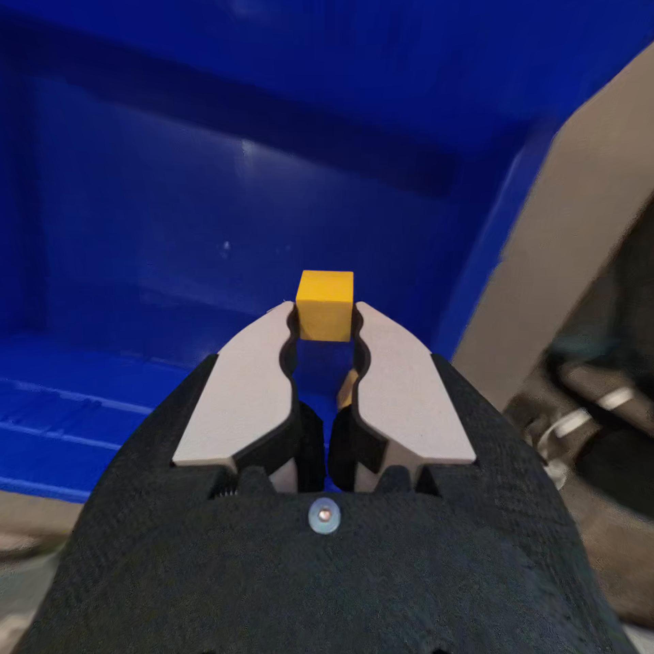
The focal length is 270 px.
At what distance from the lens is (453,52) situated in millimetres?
99

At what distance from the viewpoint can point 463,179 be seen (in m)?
0.166

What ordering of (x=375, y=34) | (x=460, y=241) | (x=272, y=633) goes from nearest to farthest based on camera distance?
(x=272, y=633), (x=375, y=34), (x=460, y=241)

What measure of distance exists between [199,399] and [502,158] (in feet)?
0.556

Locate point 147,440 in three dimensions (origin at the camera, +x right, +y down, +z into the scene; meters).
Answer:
(-0.043, 0.027, 0.066)

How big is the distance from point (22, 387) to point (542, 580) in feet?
0.772

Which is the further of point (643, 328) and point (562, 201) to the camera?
point (643, 328)

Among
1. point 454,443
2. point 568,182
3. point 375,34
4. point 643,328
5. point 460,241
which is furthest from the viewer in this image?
point 643,328

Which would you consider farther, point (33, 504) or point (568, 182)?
point (33, 504)

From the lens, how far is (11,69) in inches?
5.89

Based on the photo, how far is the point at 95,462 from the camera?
13.1 centimetres

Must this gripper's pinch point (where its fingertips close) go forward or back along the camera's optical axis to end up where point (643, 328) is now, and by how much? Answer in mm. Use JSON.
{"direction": "forward", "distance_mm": 144}

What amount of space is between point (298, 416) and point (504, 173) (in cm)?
14.5

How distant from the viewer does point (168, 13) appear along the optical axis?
116mm

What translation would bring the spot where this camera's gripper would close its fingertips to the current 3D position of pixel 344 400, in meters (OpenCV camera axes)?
(0.013, 0.063, 0.054)

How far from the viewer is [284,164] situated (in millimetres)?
167

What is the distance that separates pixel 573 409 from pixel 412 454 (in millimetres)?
1463

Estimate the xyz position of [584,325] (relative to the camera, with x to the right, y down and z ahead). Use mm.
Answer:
(316, -2, 337)

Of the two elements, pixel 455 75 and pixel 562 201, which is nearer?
pixel 455 75

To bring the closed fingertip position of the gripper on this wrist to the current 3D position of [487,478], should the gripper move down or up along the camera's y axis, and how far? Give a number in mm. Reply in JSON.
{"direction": "down", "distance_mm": 42}

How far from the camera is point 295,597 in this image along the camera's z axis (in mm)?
40

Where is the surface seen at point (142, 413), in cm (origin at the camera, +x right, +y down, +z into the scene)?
(-11.0, 5.1, 16.3)

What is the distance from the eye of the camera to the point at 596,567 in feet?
4.585

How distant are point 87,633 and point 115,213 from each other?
0.675 feet

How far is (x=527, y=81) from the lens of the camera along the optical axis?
0.335 ft

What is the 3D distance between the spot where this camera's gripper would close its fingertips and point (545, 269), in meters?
0.164

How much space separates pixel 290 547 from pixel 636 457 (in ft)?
1.255
